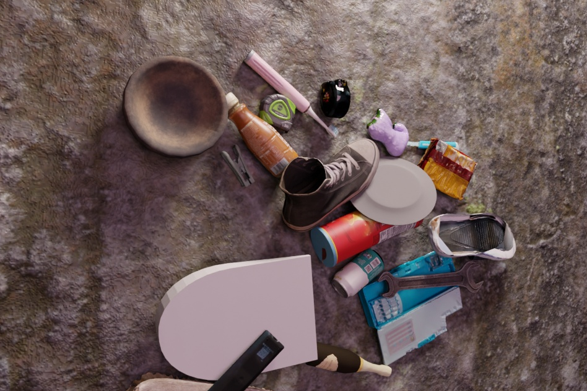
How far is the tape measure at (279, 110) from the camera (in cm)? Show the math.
Edge pixels: (261, 101), (292, 122)
True size ≈ 6.9 cm
Size in pixels = √((292 - 261)² + (122 - 101)²) = 37 px
Focal length ≈ 570 px
Depth = focal length · true size / size in pixels = 570 · 6.9 / 37 = 106.3 cm
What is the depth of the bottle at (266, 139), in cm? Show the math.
Edge pixels: (225, 95), (288, 164)
True size ≈ 16.6 cm
Size in pixels = √((288 - 225)² + (164 - 95)²) = 93 px
Depth = focal length · true size / size in pixels = 570 · 16.6 / 93 = 101.7 cm
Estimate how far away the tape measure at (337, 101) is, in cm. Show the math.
Edge pixels: (337, 79), (338, 118)
True size ≈ 7.5 cm
Size in pixels = √((338 - 337)² + (118 - 79)²) = 39 px
Depth = focal length · true size / size in pixels = 570 · 7.5 / 39 = 109.6 cm
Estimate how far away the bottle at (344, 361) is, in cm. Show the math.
Edge pixels: (317, 355), (391, 372)
True size ≈ 14.7 cm
Size in pixels = √((391 - 317)² + (372 - 355)²) = 76 px
Depth = focal length · true size / size in pixels = 570 · 14.7 / 76 = 110.2 cm
